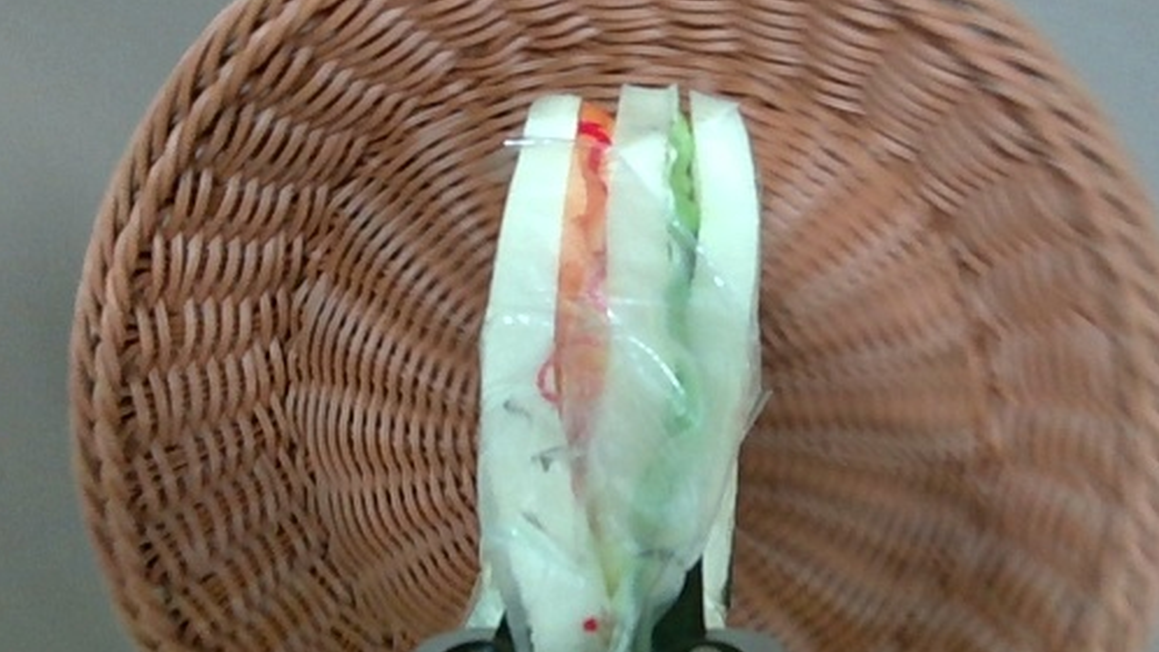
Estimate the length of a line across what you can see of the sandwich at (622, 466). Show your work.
True size: about 3.9 cm
Edge pixels: (477, 460), (733, 471)
Size in the image = sqrt((733 - 477)^2 + (471 - 460)^2) = 256 px
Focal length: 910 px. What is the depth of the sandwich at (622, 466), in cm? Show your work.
Distance from the camera = focal length * true size / size in the image = 910 * 3.9 / 256 = 13.9 cm
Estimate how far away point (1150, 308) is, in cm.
21.5
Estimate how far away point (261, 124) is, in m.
0.245
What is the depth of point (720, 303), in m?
0.145
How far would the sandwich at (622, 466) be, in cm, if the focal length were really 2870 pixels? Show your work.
Distance from the camera = focal length * true size / size in the image = 2870 * 3.9 / 256 = 43.7 cm
